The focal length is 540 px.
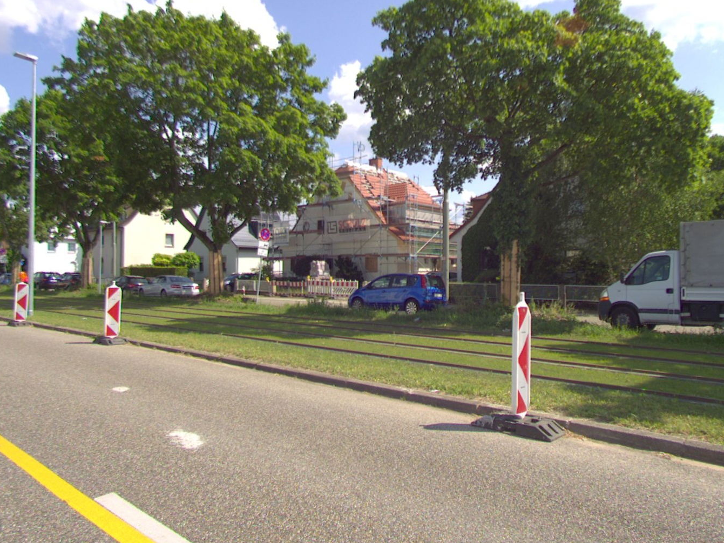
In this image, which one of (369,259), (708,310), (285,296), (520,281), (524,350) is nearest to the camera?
(524,350)

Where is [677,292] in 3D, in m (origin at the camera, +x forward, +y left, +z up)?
(13.07, -7.83, -0.50)

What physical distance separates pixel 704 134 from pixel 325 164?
17.3 meters

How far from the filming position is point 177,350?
33.7 feet

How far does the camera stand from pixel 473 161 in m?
21.1

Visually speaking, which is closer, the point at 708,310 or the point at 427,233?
the point at 708,310

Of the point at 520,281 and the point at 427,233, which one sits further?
the point at 427,233

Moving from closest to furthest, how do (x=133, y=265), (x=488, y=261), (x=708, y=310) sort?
1. (x=708, y=310)
2. (x=488, y=261)
3. (x=133, y=265)

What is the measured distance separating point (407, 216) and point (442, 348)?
2493cm

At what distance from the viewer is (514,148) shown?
1571 cm

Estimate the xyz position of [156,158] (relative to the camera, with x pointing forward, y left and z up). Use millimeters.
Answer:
(30222, 11398, 6100)

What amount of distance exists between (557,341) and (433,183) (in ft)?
28.5

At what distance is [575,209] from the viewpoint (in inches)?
990

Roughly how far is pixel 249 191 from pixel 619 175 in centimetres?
2073

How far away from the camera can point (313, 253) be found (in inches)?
1695

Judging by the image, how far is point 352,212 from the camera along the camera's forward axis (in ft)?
132

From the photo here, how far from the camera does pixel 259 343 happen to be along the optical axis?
38.4ft

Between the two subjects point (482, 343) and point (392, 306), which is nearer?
point (482, 343)

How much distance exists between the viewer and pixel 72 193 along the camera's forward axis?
36.5 meters

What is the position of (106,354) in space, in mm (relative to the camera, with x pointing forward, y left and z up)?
(10042, 4639, -1463)

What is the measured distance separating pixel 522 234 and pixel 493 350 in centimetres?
661

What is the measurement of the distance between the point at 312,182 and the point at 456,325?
14903 millimetres

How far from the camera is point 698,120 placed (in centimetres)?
1299
